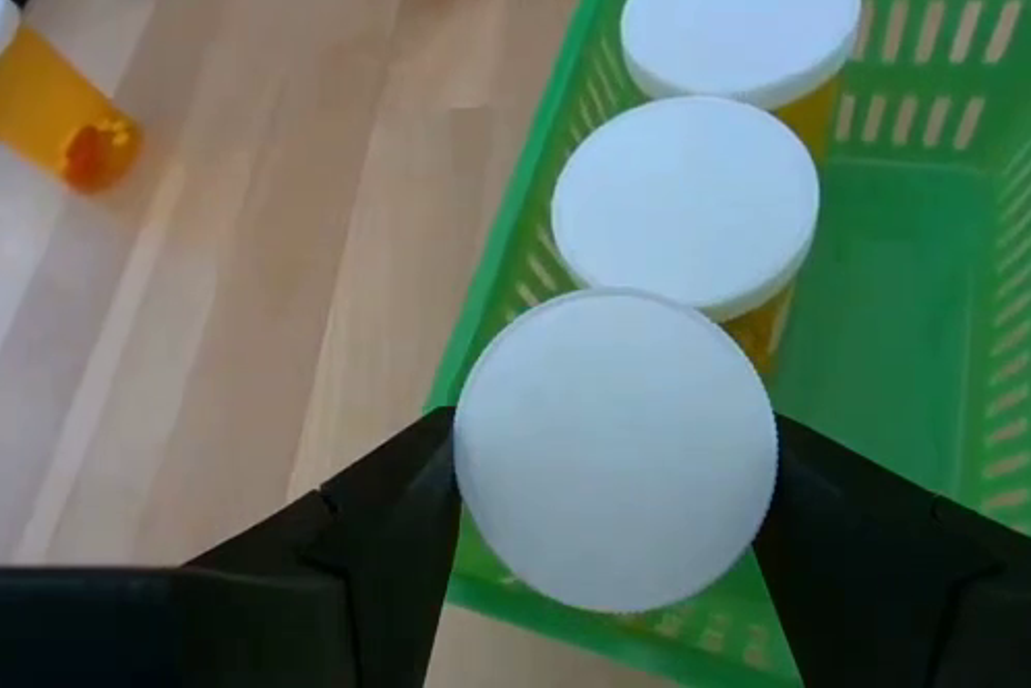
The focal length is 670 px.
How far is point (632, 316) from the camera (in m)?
0.095
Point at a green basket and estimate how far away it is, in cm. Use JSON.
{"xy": [980, 345], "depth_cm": 15.5}
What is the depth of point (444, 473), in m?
0.090
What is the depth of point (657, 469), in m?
0.091
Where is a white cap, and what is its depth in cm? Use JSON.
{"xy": [617, 446], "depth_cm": 9.2}
